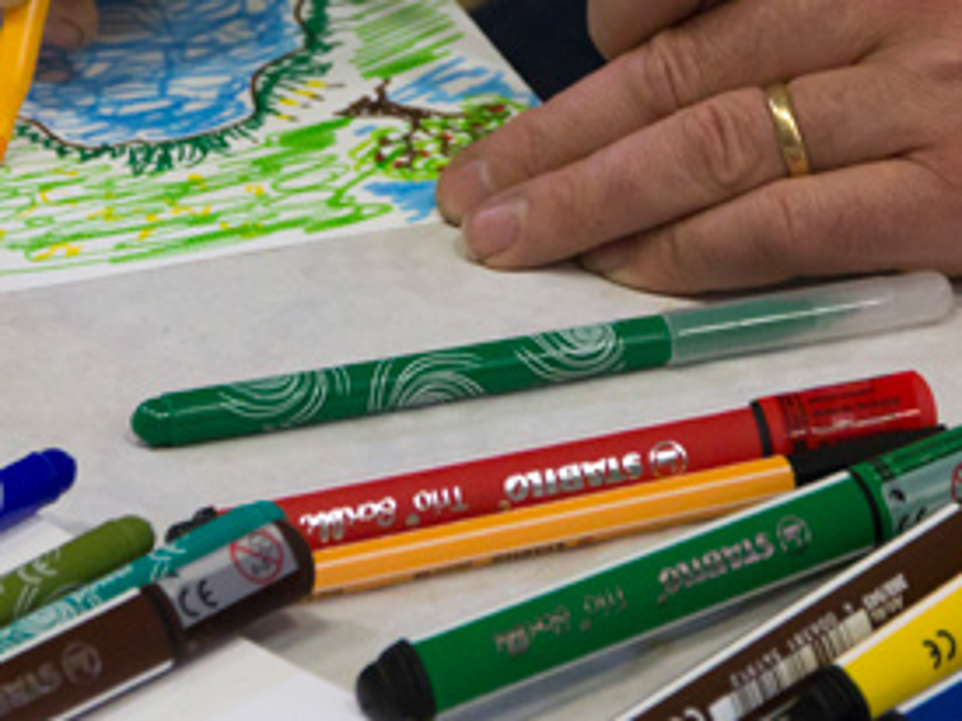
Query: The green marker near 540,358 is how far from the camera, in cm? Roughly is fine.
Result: 75 centimeters.
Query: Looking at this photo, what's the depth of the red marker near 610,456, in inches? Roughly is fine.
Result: 28 inches.
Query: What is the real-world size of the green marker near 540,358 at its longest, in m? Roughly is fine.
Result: 0.14 meters.
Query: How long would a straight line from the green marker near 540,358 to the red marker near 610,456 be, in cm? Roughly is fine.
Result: 4 centimeters.
